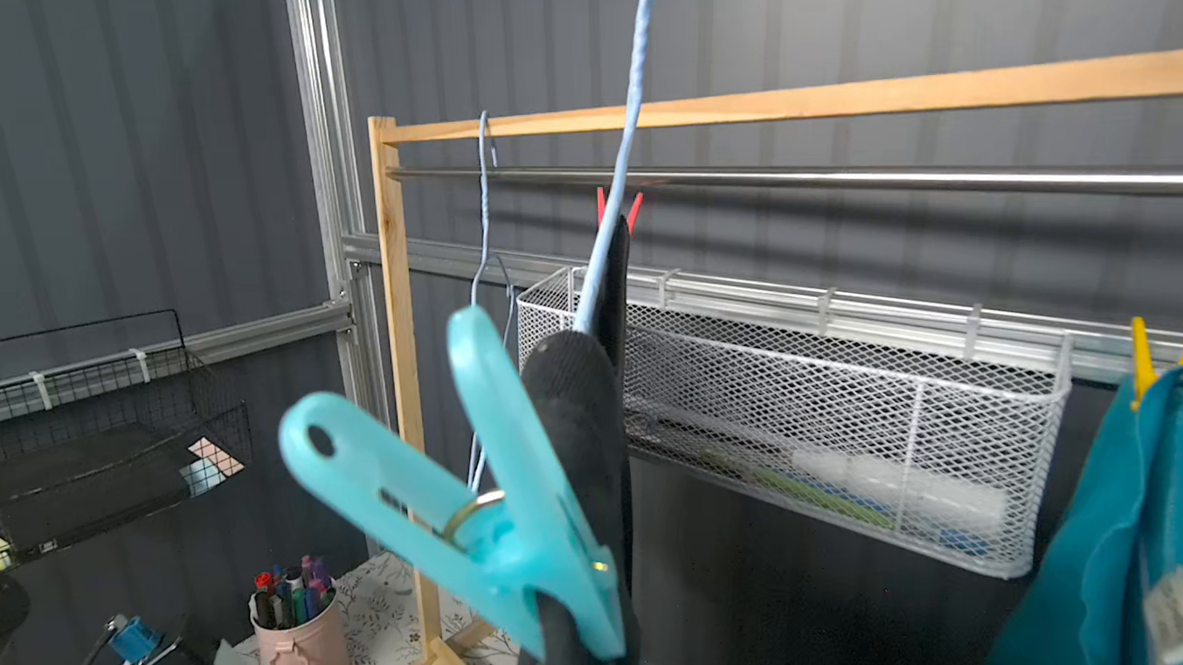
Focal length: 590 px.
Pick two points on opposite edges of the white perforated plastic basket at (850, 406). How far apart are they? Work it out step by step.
Actual size ≈ 16.5 cm
Edge pixels: (811, 515), (857, 295)
Size in the image = √((857 − 811)² + (515 − 295)²) = 225 px
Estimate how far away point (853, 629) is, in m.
0.555
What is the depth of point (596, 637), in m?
0.081
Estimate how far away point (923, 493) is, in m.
0.369
